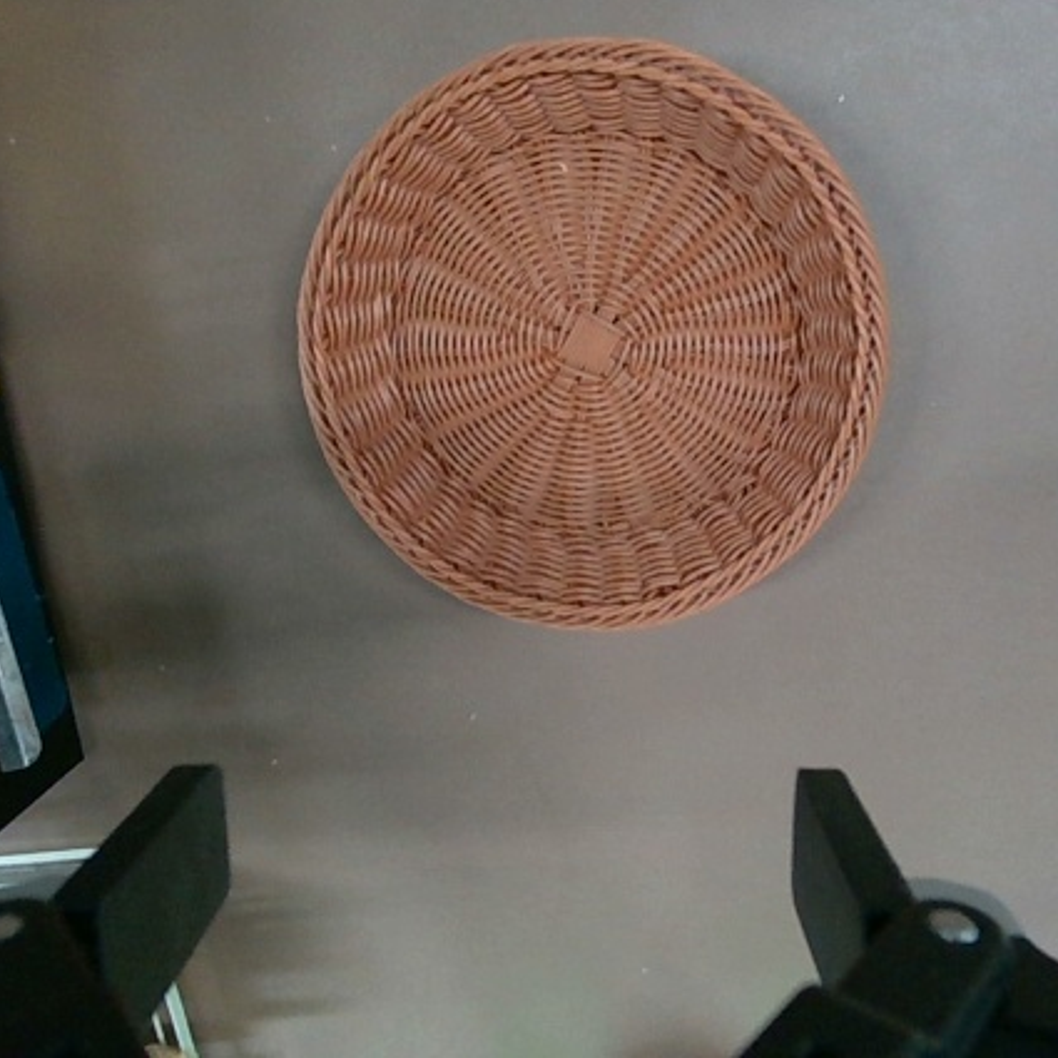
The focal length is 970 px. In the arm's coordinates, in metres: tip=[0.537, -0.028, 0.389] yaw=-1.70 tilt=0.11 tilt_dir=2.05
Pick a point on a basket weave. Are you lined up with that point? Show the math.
Basket weave: pixel (596, 312)
Going straight down, the gripper lands at: (626, 412)
Offset right in the image: about -0.015 m
Offset up in the image: about 0.054 m
Image right, in the arm's axes = (cos(yaw), sin(yaw)) = (cos(-1.70), sin(-1.70)) = (-0.129, -0.992)
Image up, in the arm's axes = (-sin(yaw), cos(yaw)) = (0.992, -0.129)
Move = offset right * image right + offset up * image up = -0.015 * (-0.129, -0.992) + 0.054 * (0.992, -0.129) = (0.056, 0.008) m
Goal = tip + move = (0.537, -0.028) + (0.056, 0.008) = (0.593, -0.020) m
Distance to move = sqrt(0.056^2 + 0.008^2) = 0.057 m
Lined up (within 0.02 m)? 0.057 >= 0.02, so no
